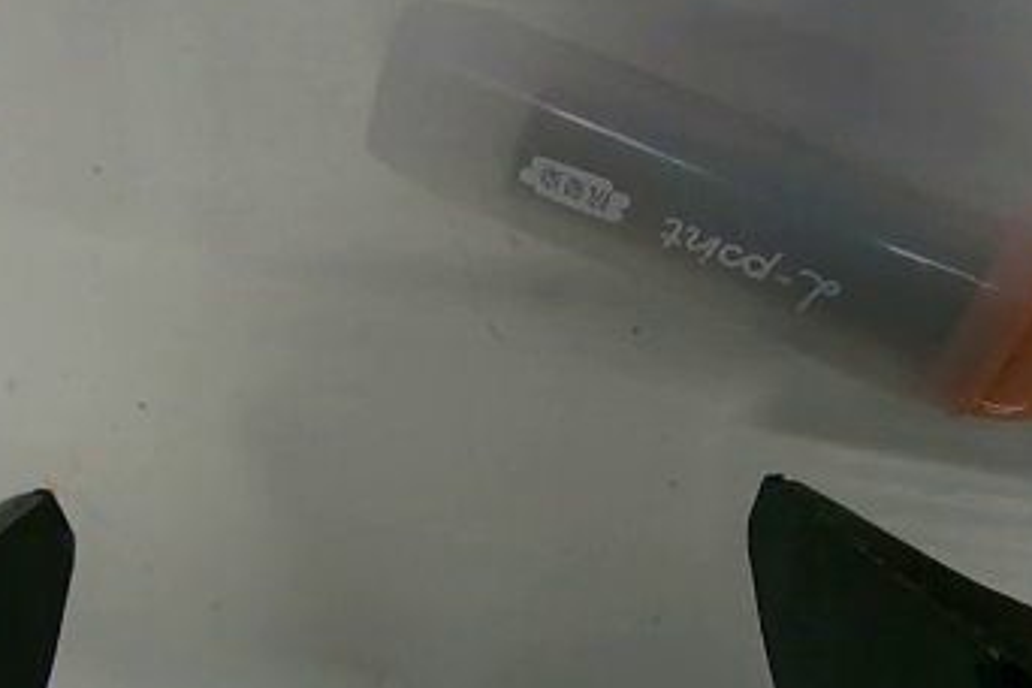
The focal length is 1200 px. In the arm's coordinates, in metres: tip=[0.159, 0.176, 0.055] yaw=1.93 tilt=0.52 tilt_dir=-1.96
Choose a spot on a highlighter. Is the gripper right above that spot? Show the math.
Highlighter: at (970, 306)
Spot straight below the gripper: (509, 374)
Gap right in the image ≈ 0.060 m
Gap up in the image ≈ 0.024 m
Image right, in the arm's axes = (cos(yaw), sin(yaw)) = (cos(1.93), sin(1.93)) = (-0.352, 0.936)
Image up, in the arm's axes = (-sin(yaw), cos(yaw)) = (-0.936, -0.352)
Move = gap right * image right + gap up * image up = 0.060 * (-0.352, 0.936) + 0.024 * (-0.936, -0.352) = (-0.044, 0.048) m
Goal = tip + move = (0.159, 0.176) + (-0.044, 0.048) = (0.115, 0.224) m
Distance to move = sqrt((-0.044)^2 + 0.048^2) = 0.065 m
Lined up (within 0.02 m)? 0.065 >= 0.02, so no
